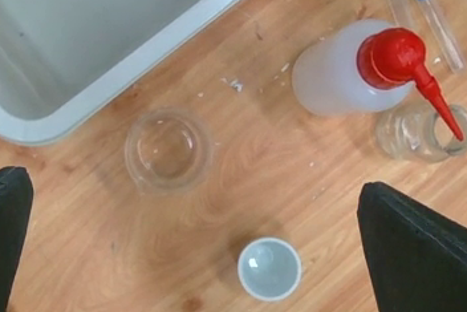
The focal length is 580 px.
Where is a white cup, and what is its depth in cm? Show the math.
Position in the image: (268, 259)
Opposite edges: (269, 238), (269, 302)
Size in the image = 302 - 238 = 64 px
Real size ≈ 4.5 cm
Distance = focal length × real size / size in the image = 580 × 4.5 / 64 = 40.8 cm
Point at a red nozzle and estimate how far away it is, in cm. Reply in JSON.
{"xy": [393, 51], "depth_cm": 31.1}
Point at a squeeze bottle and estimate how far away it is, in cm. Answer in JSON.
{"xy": [358, 71], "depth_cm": 34.0}
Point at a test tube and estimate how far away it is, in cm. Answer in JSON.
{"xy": [431, 11], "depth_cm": 46.4}
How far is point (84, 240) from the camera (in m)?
0.436
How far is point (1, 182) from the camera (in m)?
0.131
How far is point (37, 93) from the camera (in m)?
0.400
